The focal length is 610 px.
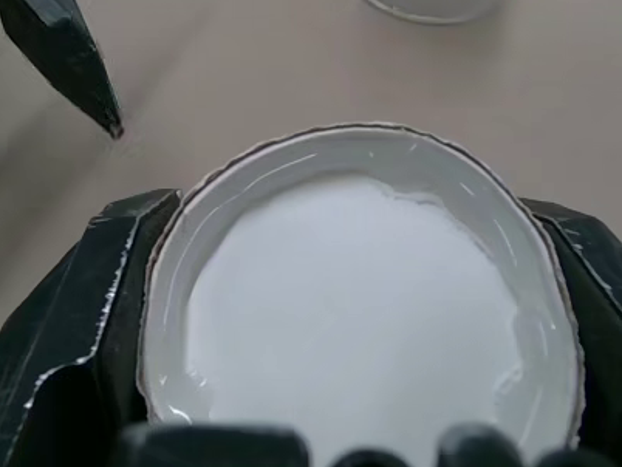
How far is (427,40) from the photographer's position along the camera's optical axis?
26.1 cm

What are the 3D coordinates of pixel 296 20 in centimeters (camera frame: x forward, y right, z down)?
(26.4, -0.6, -9.4)

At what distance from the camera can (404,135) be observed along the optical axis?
3.39 inches

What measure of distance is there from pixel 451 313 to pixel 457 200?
0.051 ft

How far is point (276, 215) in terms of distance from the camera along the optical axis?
0.085 meters

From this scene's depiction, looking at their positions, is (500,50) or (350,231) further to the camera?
(500,50)

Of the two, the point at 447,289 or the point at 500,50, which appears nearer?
the point at 447,289

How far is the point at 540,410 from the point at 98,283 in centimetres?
5.1

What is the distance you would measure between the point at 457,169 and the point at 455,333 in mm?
22

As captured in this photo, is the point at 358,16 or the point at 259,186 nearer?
the point at 259,186

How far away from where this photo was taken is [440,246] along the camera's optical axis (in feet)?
0.267

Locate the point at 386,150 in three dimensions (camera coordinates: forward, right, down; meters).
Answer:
(0.086, 0.011, -0.012)

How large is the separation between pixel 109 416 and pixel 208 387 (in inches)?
0.52

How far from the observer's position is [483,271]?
0.079 m

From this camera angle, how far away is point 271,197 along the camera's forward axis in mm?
86

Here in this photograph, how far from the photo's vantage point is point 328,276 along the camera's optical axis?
0.266 ft

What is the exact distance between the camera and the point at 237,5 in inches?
10.45

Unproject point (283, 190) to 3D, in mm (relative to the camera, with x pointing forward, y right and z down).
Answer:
(86, -4, -6)

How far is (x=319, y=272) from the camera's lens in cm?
8.1

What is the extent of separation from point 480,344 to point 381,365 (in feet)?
0.040
